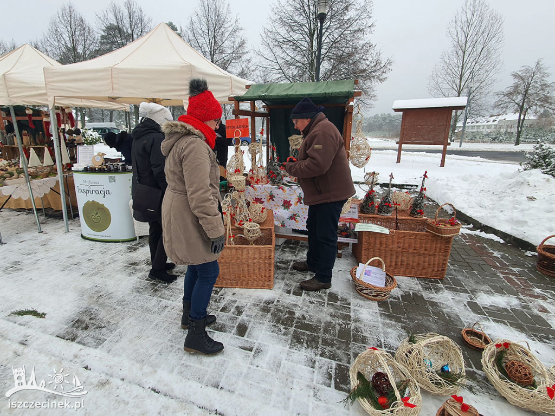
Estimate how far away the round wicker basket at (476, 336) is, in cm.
233.2
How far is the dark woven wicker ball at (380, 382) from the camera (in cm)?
176.3
